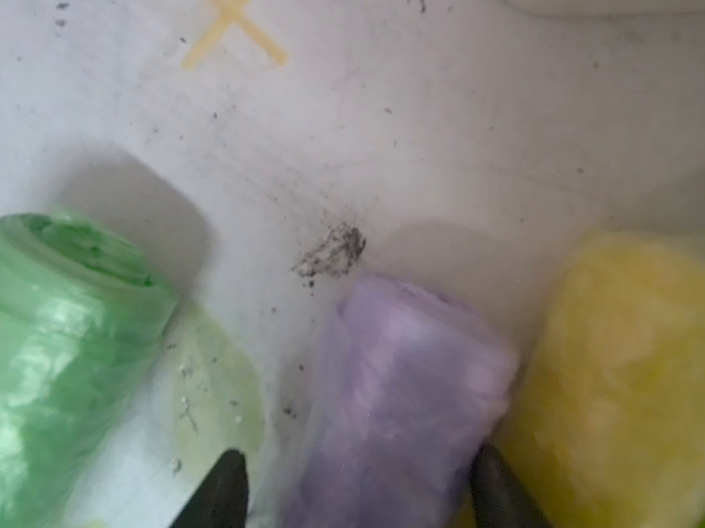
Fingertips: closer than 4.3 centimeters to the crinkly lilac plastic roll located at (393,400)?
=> Yes.
